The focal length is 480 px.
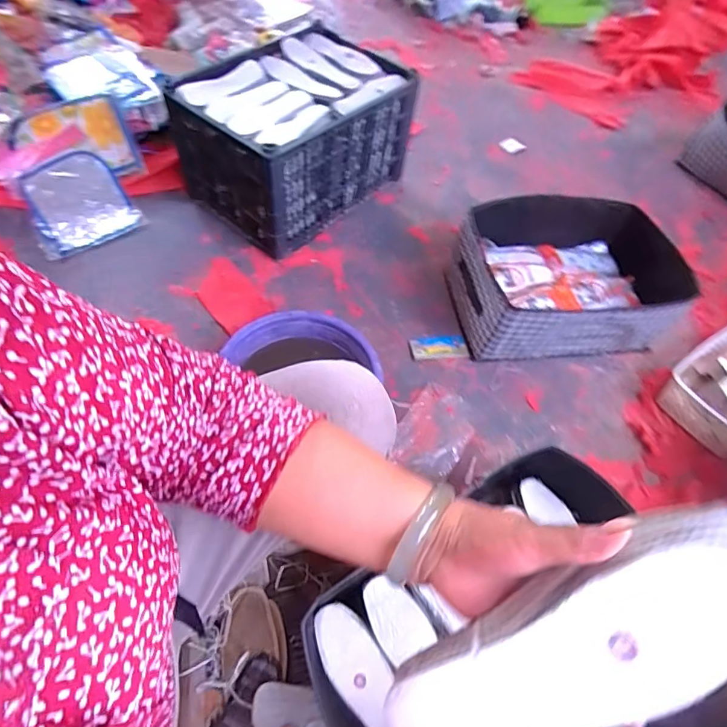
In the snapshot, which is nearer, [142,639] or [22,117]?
[142,639]

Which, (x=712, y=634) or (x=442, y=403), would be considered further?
(x=442, y=403)

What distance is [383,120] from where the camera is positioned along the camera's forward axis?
1.15 m

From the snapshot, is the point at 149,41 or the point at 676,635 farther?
the point at 149,41

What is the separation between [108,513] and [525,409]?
2.858 ft

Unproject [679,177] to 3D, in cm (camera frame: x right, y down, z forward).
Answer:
(100.4, -59.2, 155.5)

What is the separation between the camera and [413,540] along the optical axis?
0.31 m

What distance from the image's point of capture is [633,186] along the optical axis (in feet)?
5.12

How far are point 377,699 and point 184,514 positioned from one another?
1.233 feet

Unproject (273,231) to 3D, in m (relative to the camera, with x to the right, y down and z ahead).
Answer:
(-0.205, -0.298, 1.089)

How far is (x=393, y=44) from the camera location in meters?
1.71

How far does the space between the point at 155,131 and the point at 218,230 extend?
1.200ft

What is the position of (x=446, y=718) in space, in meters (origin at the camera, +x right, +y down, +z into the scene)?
(0.047, 0.202, 0.269)

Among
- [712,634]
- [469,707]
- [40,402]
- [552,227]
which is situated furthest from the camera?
[552,227]

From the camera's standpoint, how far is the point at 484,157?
4.975 ft

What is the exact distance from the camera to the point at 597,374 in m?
1.06

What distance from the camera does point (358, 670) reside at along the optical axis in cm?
59.5

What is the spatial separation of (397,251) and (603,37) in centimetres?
153.1

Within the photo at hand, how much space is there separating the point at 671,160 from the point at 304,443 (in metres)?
1.75

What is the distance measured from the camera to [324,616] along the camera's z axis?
0.63 m

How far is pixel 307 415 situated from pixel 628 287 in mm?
1044

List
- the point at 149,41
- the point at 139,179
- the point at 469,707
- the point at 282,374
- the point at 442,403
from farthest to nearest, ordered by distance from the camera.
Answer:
the point at 149,41 → the point at 139,179 → the point at 442,403 → the point at 282,374 → the point at 469,707

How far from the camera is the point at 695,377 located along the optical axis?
1031 millimetres
